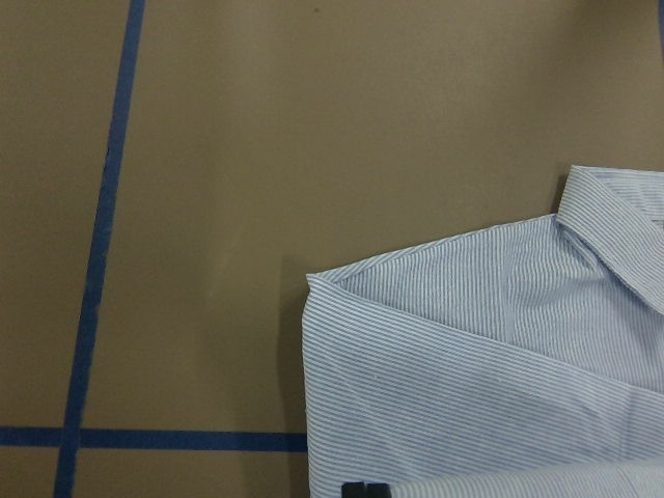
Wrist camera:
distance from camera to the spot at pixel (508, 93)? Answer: Approximately 343 millimeters.
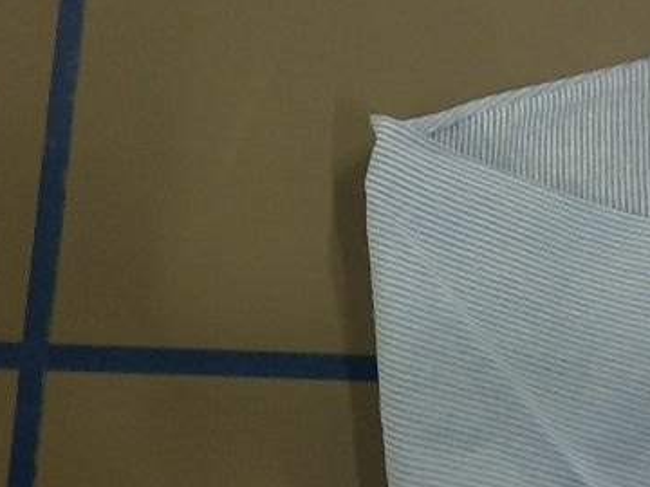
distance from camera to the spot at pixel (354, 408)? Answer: Approximately 317 millimeters.
